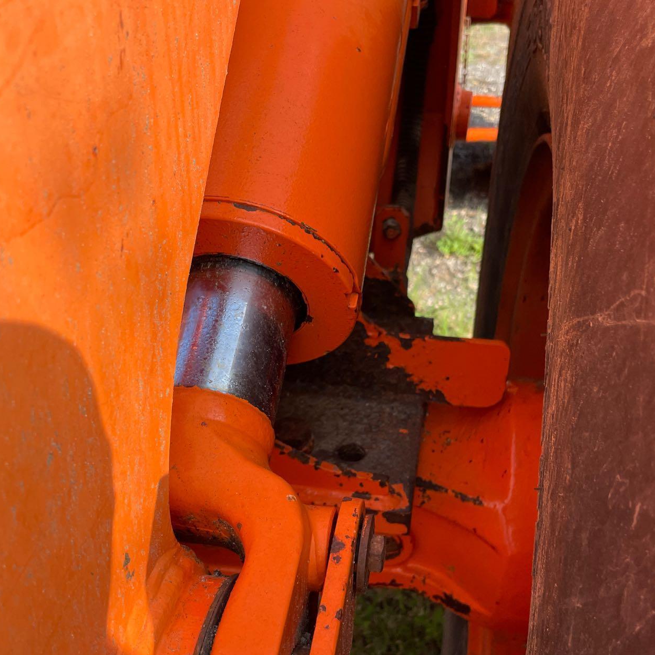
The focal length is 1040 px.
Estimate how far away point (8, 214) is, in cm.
47.3
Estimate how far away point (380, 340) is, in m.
0.95
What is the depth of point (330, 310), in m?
0.81
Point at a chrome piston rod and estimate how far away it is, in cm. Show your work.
Position in the image: (236, 330)
Edge pixels: (234, 258), (241, 397)
Apparent size = sqrt((241 - 234)^2 + (397 - 258)^2) = 139 px
Actual size: about 10.0 cm
Distance from the camera = focal length * actual size / apparent size = 1040 * 10.0 / 139 = 74.8 cm
